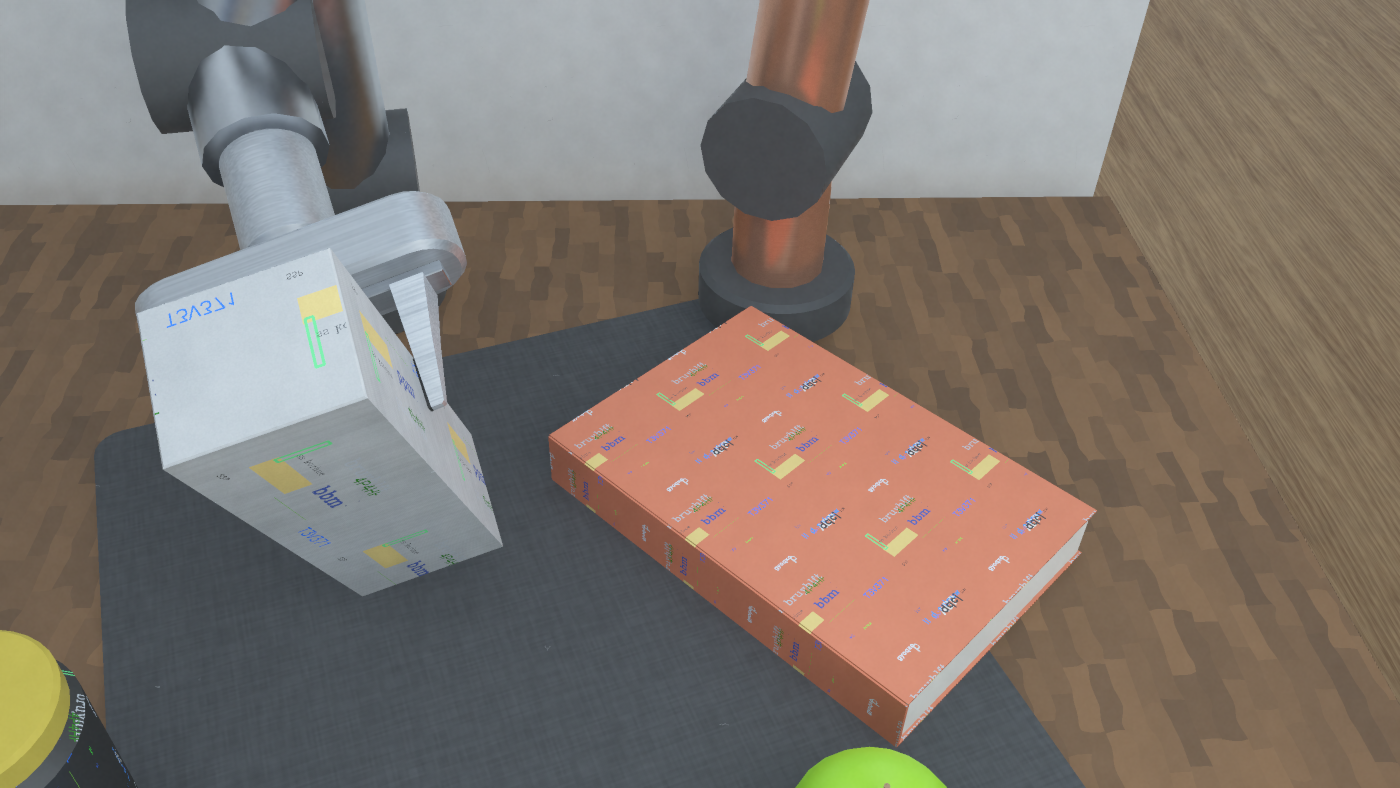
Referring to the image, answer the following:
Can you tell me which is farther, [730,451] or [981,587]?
[730,451]

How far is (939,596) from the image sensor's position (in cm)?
58.3

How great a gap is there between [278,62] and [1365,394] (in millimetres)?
1929

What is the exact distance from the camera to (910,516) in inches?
24.50

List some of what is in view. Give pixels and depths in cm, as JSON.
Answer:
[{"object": "box", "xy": [314, 425], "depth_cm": 41.7}]

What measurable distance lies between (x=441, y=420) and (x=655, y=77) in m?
0.443

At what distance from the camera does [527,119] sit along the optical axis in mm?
917

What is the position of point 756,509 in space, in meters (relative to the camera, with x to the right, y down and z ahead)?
(0.030, 0.061, 0.623)

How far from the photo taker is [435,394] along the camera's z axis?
0.518 m

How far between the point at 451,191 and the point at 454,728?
1.694 feet

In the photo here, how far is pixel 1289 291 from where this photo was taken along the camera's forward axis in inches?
86.13

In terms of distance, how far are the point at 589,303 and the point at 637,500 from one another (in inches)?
8.84

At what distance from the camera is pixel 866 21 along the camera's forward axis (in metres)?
0.879

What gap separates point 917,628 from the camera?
56.9 cm

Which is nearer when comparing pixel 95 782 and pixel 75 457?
pixel 95 782

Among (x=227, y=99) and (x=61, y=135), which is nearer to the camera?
(x=227, y=99)

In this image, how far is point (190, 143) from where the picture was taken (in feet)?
3.003

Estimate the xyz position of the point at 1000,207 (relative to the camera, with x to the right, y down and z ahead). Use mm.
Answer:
(232, -144, 915)
